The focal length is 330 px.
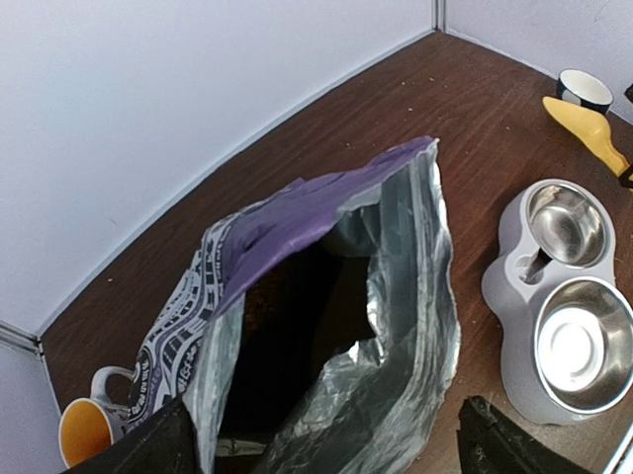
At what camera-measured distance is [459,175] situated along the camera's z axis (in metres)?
0.45

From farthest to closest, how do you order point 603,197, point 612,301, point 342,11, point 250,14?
point 342,11 → point 250,14 → point 603,197 → point 612,301

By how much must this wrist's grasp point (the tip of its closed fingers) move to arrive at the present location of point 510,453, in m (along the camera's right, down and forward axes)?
(0.044, -0.003, -0.031)

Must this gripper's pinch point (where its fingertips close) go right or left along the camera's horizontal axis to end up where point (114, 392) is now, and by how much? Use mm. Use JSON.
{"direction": "left", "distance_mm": 296}

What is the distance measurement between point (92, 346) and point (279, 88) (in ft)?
1.78

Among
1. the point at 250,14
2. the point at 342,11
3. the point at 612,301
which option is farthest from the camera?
the point at 342,11

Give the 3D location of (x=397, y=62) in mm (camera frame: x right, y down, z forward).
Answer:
(152, -392, 622)

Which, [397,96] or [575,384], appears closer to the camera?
[575,384]

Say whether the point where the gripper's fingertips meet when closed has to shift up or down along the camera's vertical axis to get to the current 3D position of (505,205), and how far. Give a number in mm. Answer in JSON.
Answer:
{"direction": "up", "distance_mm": 110}

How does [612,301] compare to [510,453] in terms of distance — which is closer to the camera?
[510,453]

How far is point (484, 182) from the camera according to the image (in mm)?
434

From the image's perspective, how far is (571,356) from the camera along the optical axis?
278mm

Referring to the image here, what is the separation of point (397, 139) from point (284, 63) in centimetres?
24.6

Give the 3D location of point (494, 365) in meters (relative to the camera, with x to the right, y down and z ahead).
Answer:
(0.183, 0.129, 0.315)

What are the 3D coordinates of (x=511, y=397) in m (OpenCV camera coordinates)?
(0.196, 0.158, 0.288)

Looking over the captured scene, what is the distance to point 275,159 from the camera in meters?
0.53

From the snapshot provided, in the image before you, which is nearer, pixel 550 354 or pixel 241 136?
pixel 550 354

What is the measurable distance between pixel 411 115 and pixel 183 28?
392 millimetres

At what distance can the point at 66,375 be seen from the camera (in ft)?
1.30

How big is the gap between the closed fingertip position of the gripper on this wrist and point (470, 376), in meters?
0.28

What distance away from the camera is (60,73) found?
0.30 metres

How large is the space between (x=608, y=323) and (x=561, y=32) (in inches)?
24.21

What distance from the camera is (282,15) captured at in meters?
0.46

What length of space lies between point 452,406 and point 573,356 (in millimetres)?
145

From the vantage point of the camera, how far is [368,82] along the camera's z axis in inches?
23.45

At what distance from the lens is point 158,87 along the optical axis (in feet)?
1.36

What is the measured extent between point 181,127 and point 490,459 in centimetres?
55.4
